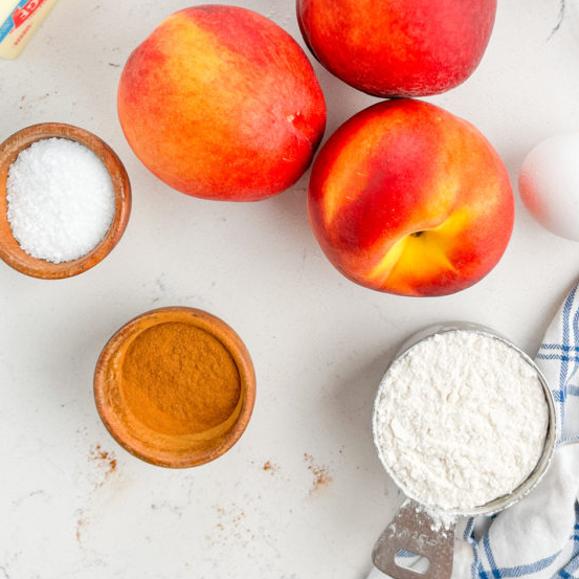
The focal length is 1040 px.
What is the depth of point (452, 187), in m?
0.345
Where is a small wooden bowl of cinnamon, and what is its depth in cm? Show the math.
Location: (174, 386)
Opposite edges: (110, 337), (240, 437)
Size in pixels = sqrt((240 - 110)^2 + (437 - 337)^2) = 164 px
True size: about 6.4 cm
Distance from the camera = focal length * true size / size in pixels = 1040 * 6.4 / 164 = 40.6 cm
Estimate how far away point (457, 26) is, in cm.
34.7
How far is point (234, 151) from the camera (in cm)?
34.4
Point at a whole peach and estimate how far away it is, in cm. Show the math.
Location: (222, 104)
Opposite edges: (129, 56), (312, 152)
Size in pixels = sqrt((312 - 129)^2 + (152 - 56)^2) = 207 px
True size: about 6.9 cm
Distance from the camera = focal length * true size / size in pixels = 1040 * 6.9 / 207 = 34.7 cm
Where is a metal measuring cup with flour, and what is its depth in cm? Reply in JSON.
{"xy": [455, 439], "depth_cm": 39.1}
